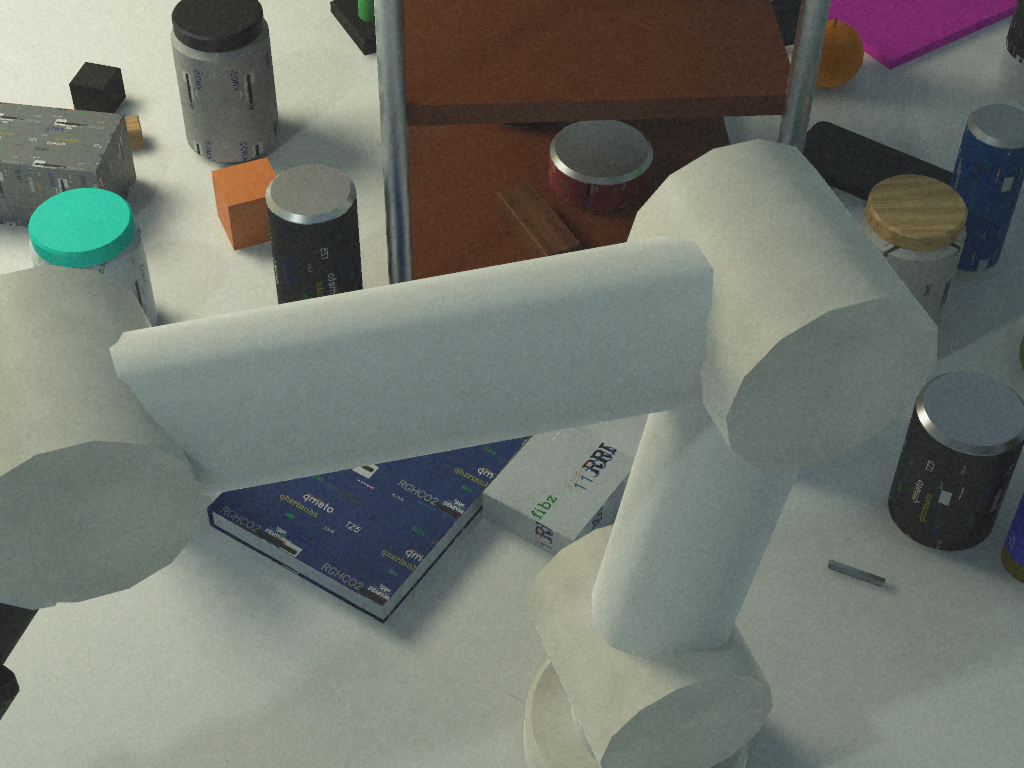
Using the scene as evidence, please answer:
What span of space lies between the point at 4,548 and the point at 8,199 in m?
0.68

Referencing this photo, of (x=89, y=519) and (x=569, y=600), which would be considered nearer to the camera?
(x=89, y=519)

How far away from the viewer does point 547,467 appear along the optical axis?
1.14 meters

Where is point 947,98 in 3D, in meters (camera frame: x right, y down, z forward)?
(0.394, -0.258, 1.487)

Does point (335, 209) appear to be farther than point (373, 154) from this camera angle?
No

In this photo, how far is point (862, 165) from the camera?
4.616 feet

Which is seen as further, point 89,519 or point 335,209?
point 335,209

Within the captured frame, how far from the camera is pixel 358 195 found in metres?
1.38

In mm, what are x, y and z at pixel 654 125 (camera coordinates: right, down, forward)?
(123, -224, 1425)

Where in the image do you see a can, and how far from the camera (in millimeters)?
[314, 233], 1187 millimeters

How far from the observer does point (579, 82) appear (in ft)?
3.81

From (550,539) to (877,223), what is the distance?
32.2cm

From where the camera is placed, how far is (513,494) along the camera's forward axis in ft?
3.69

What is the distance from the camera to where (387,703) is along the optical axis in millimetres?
1045

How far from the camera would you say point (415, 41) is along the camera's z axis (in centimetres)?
119.1

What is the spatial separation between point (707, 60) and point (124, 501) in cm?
62.6

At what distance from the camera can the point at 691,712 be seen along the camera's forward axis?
899 millimetres

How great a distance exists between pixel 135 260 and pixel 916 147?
68.2 cm

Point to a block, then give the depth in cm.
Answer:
(244, 201), 130.3 cm
